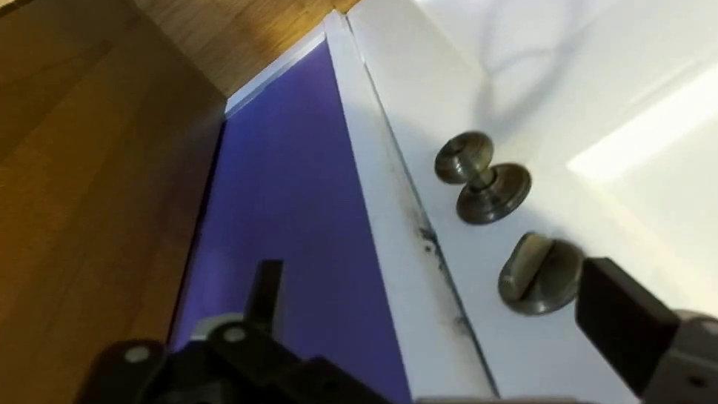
<question>Compute the depth of the surface at 129,351 in camera coordinates. Report lengths in cm. Round it. Leave out the unit.</question>
<answer>10</answer>
<question>From this vantage point, how far off is the surface at 192,270? Report lengths in cm. Round it. Leave out the unit.</question>
<answer>77</answer>
<question>what is the distance from camera to the surface at 198,280 minus the distance to the surface at 676,242
Report lengths in cm. Round it. Leave out the unit.</question>
<answer>41</answer>
<question>does the surface at 52,31 exceed 60 centimetres in distance from the camera
Reply YES or NO.</question>
<answer>YES.</answer>
<question>distance from camera to the surface at 211,148? Report lengths in cm. Round it. Leave out the unit.</question>
<answer>109</answer>
